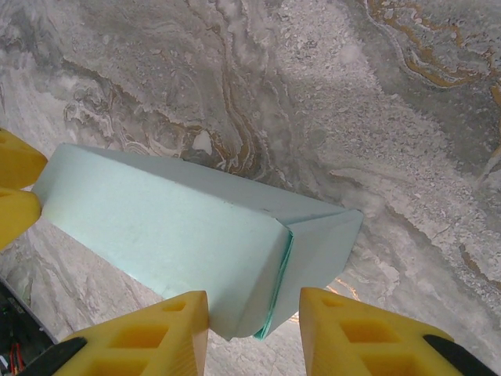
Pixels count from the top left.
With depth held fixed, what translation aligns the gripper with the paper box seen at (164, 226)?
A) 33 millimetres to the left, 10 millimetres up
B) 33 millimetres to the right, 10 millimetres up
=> A)
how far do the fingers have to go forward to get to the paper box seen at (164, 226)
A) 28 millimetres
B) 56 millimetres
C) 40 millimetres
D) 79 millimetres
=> A)
